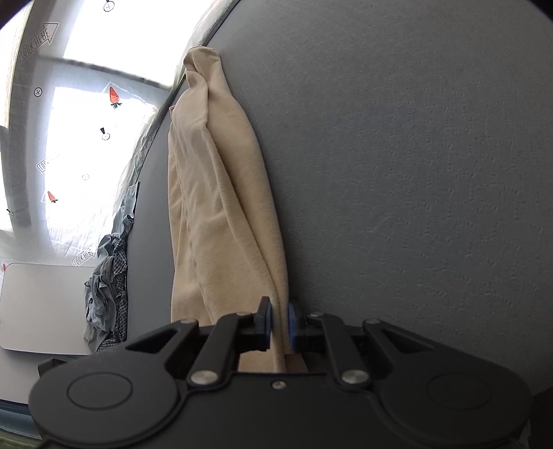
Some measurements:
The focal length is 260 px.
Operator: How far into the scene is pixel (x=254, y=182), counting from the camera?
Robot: 0.170 metres.
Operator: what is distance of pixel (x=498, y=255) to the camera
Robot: 0.083 metres.
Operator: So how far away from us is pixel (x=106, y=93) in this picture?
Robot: 0.483 metres.
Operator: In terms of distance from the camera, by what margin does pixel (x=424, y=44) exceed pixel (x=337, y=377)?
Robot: 0.055 metres.
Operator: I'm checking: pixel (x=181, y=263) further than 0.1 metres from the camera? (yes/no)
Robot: Yes.
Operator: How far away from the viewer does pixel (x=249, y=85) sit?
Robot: 0.261 metres.
